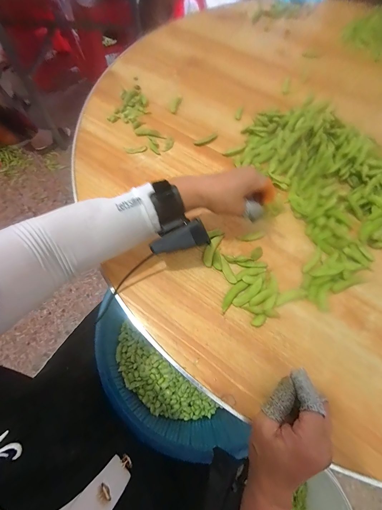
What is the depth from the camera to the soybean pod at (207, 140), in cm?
46.3
